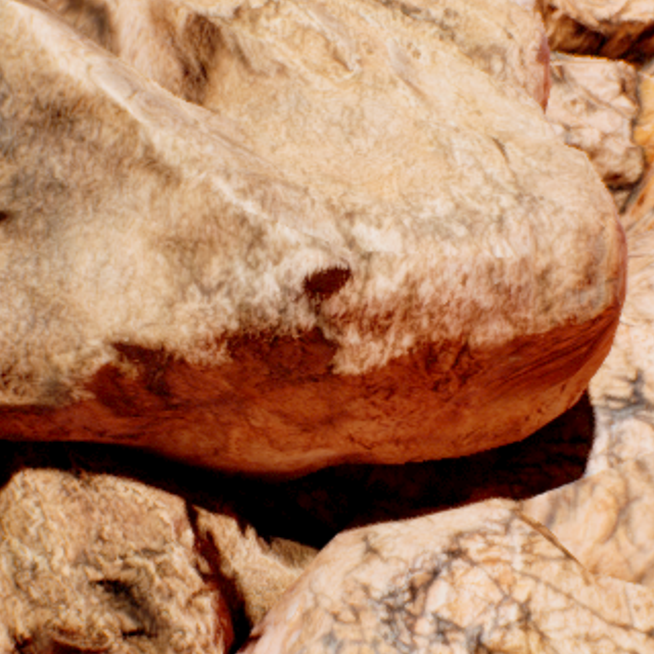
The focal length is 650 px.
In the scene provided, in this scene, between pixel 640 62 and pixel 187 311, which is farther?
pixel 640 62

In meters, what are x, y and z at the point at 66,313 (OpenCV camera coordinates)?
(-2.31, -0.13, 5.96)

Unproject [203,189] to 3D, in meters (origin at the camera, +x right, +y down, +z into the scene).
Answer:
(-0.92, -1.05, 4.94)

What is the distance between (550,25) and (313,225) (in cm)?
1433

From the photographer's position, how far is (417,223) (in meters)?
5.26

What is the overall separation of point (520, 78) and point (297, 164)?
15.7 feet

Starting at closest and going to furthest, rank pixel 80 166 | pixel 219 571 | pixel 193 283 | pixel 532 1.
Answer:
pixel 193 283 < pixel 80 166 < pixel 219 571 < pixel 532 1

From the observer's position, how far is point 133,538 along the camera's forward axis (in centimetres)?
794

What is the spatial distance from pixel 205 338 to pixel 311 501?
510cm

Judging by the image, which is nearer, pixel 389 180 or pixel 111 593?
pixel 389 180

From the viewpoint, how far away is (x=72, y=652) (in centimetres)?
840

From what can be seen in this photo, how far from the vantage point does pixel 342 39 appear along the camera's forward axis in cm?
801

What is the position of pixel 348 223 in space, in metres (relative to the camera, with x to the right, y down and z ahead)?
(0.18, -0.83, 5.18)

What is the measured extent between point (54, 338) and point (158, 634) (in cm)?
395

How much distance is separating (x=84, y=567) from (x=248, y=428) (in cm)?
261

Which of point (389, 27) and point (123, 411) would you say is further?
point (389, 27)

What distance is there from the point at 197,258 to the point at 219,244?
0.73 feet

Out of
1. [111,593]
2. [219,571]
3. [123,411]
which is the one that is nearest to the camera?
[123,411]

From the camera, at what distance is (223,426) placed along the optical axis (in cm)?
739

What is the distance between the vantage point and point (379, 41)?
332 inches

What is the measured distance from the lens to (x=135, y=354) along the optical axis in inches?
232

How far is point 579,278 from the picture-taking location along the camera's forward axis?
562cm

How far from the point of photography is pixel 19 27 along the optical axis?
5571mm
